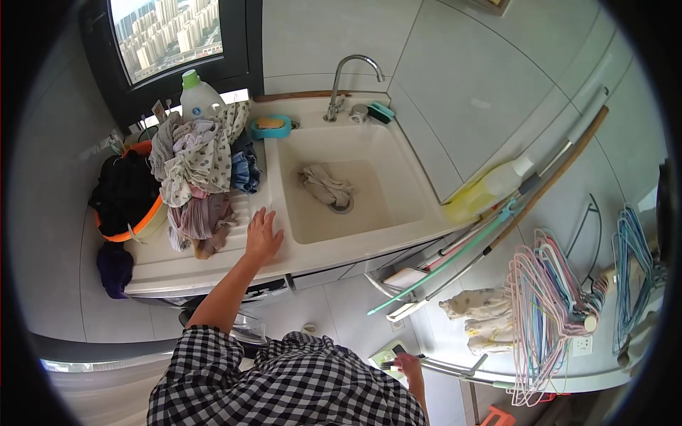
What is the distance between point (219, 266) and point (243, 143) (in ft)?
1.205

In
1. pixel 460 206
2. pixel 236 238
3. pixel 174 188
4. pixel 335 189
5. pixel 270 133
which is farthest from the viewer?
pixel 335 189

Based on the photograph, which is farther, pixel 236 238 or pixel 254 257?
pixel 236 238

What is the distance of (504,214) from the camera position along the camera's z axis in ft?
1.800

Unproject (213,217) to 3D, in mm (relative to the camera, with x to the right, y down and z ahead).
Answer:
(-326, 12, 487)

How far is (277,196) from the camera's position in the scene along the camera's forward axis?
60.6cm

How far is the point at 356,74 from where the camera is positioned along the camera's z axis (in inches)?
27.94

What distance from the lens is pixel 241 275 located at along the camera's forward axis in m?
0.401

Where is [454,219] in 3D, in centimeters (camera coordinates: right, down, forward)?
(36.1, 2.3, 63.6)

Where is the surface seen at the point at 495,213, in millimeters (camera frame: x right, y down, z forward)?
(512, 4, 594)

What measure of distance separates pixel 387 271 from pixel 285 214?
1.003 m

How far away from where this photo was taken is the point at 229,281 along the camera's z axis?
38.4cm

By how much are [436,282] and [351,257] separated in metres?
0.627

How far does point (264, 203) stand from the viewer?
59.2 cm

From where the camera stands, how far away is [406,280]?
1.149 meters

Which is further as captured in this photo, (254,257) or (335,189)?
(335,189)

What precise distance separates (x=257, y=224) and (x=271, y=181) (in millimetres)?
175

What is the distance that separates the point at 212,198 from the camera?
0.497 meters

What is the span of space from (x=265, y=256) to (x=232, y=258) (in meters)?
0.136

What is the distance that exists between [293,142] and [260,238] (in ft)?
1.523

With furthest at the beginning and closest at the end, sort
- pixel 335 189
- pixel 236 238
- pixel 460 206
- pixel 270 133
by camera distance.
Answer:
pixel 335 189 > pixel 270 133 > pixel 460 206 > pixel 236 238

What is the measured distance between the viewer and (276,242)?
49.8 cm

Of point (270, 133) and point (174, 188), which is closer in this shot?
point (174, 188)
